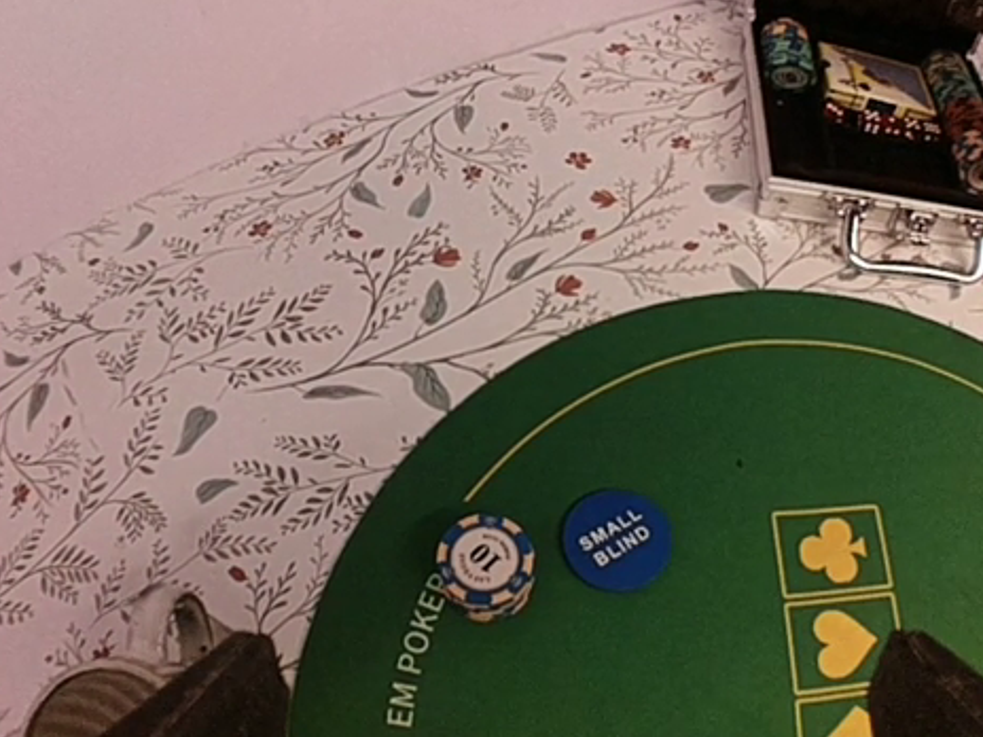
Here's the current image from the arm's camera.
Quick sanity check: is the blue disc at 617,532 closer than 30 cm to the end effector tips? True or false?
true
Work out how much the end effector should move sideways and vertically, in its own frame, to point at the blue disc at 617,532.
right: 1.8 cm, then down: 13.5 cm
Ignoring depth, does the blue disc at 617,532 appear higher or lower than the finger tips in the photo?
higher
